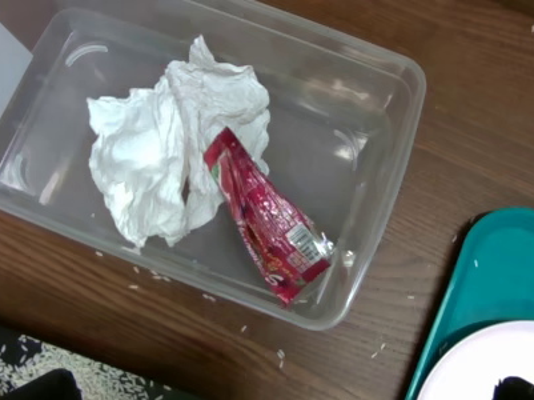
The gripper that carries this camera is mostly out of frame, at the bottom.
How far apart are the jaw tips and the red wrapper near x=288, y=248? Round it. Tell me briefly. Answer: About 25 cm straight-line.
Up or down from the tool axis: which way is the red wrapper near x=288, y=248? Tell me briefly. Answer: Move the gripper down.
